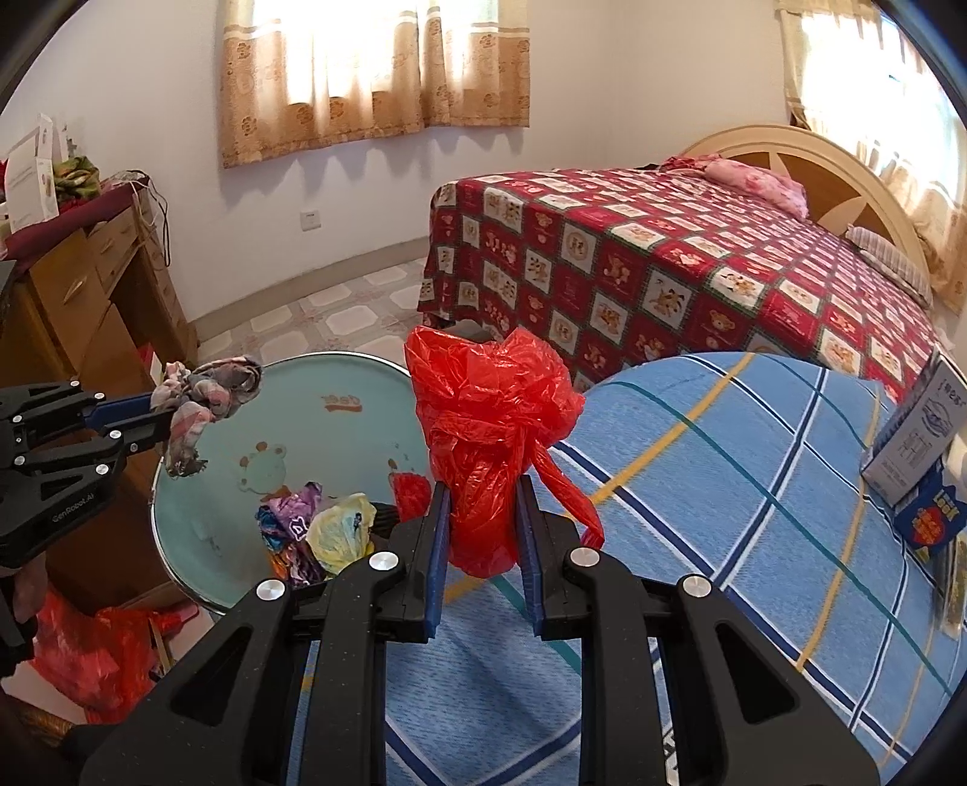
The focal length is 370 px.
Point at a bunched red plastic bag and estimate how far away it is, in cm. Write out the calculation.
Pixel: (489, 424)
Edge pixels: (429, 457), (575, 424)
Size in pixels = √((575 − 429)² + (457 − 424)²) = 150 px
Real size ≈ 5.1 cm
Depth = focal length × real size / size in pixels = 370 × 5.1 / 150 = 12.6 cm
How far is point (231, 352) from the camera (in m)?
1.266
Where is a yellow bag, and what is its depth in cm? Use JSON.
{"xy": [341, 532], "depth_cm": 29.6}
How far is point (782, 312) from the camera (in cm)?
38.2
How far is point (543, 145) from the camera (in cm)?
186.4
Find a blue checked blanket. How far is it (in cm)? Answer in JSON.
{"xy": [726, 483], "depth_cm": 18.1}
